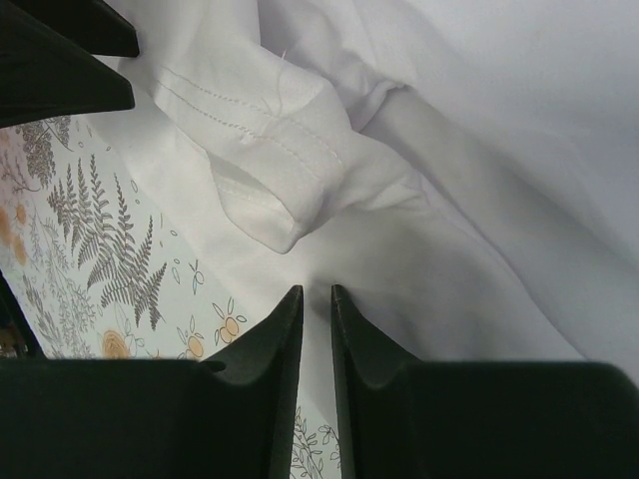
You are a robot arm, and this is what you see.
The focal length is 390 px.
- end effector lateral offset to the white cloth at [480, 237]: Right by 2 inches.
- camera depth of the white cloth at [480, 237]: 5 inches.
